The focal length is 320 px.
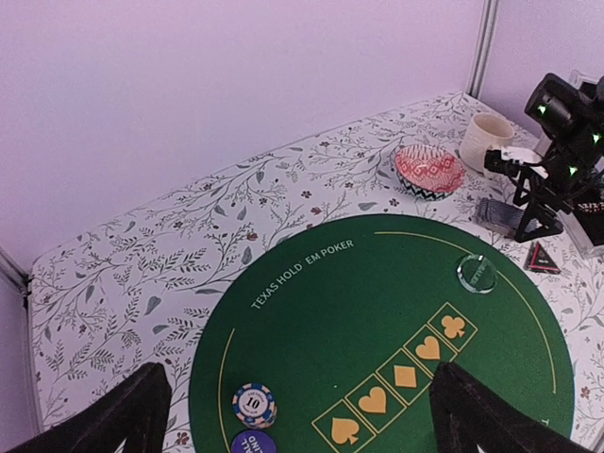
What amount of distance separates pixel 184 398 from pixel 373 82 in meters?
0.645

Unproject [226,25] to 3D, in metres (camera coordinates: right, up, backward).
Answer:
(-0.107, 0.290, -0.403)

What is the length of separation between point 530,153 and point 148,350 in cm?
58.9

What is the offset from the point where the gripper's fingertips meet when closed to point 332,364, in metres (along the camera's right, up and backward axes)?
(0.037, -0.107, -0.241)

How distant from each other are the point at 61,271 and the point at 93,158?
198 millimetres

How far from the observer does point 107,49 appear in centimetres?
33.6

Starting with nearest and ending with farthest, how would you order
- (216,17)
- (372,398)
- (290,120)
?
(372,398) < (216,17) < (290,120)

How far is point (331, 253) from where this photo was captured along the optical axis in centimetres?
43.8

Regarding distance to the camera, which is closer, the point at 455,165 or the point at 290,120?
the point at 455,165

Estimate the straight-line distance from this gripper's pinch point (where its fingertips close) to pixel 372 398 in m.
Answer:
0.265

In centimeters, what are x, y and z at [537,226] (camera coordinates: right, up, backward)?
(35.8, -0.5, -39.3)

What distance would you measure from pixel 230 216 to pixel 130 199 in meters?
0.188

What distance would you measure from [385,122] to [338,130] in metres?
0.113

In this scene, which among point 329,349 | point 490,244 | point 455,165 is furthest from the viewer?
point 455,165

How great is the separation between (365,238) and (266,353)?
212 millimetres

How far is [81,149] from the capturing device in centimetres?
40.2

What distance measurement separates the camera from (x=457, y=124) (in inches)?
25.99

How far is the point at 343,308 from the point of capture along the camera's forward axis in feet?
1.252

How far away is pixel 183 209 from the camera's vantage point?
511 millimetres

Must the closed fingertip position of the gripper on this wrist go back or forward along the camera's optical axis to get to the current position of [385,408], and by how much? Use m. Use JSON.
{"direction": "forward", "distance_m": 0.203}

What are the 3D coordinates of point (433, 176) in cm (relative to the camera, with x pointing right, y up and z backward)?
(23.1, 8.0, -51.6)

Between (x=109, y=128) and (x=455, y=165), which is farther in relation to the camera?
(x=455, y=165)

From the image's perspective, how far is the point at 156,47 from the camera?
0.373 m

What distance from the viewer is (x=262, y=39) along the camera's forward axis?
1.466 feet

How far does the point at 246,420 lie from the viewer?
259 millimetres

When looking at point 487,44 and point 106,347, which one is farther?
point 487,44

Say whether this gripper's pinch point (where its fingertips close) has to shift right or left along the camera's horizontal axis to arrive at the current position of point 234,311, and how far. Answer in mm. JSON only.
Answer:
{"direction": "left", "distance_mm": 81}
